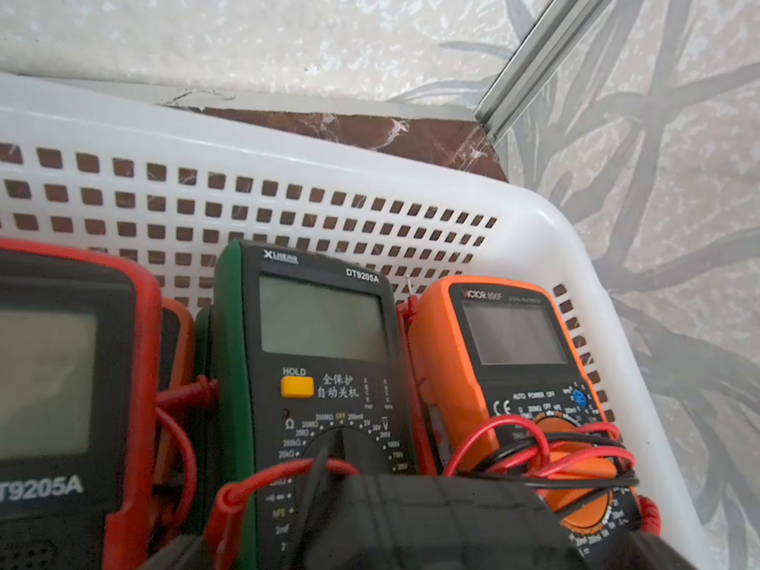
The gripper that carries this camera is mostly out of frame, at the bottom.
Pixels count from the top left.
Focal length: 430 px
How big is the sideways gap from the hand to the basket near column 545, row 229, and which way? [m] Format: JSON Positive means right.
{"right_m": 0.079}
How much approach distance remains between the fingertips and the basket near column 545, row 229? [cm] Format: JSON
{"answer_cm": 18.7}
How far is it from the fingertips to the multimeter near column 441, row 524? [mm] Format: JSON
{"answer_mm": 12}
